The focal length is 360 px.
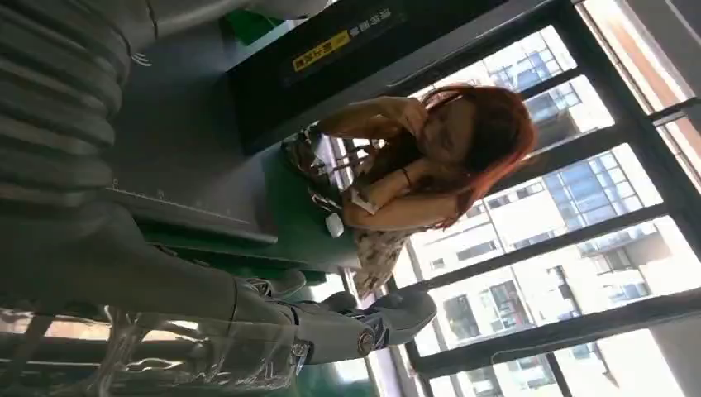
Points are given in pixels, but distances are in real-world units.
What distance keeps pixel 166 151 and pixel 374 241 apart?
0.687 metres

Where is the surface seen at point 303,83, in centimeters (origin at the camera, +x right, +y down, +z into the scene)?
(-6.9, -17.2, 52.3)

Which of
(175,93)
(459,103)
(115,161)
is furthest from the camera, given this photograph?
(459,103)

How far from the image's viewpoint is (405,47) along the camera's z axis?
455 millimetres

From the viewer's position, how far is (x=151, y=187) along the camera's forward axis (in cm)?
36.0

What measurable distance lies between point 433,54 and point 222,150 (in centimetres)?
31.4

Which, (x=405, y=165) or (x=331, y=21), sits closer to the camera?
(x=331, y=21)

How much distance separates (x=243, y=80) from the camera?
58.6cm

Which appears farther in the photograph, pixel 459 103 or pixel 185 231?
pixel 459 103

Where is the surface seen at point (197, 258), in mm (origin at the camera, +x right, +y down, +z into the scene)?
(-187, 70, 436)

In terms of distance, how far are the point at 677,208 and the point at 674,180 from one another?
0.145 metres

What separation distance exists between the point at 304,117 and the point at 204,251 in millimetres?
232

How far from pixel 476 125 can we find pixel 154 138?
62.0 centimetres

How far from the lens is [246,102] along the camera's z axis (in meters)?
0.572

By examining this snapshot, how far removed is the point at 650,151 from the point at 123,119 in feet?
8.049

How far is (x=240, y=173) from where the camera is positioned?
52.5 centimetres

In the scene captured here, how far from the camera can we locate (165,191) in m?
0.375

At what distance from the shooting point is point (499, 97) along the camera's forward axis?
738 mm

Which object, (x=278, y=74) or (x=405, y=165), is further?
(x=405, y=165)

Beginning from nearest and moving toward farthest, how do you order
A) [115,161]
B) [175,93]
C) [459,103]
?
[115,161]
[175,93]
[459,103]

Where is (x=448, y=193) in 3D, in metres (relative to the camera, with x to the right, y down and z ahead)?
(0.226, -0.019, 0.831)

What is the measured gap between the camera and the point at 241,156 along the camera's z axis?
547 mm

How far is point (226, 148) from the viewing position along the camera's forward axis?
513 millimetres
